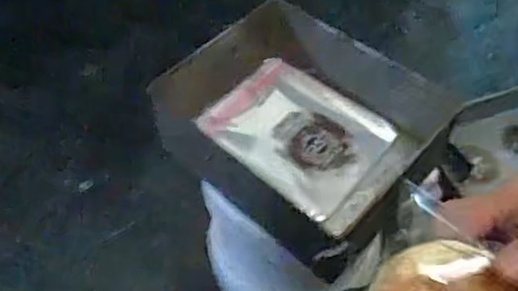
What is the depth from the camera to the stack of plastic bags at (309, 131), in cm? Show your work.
Opposite edges: (239, 83), (361, 179)
Physical size across the view ≈ 18.1 cm
Size in pixels = √((361 − 239)² + (179 − 83)²) = 155 px
Focal length ≈ 600 px
Distance = focal length × physical size / size in pixels = 600 × 18.1 / 155 = 70.1 cm
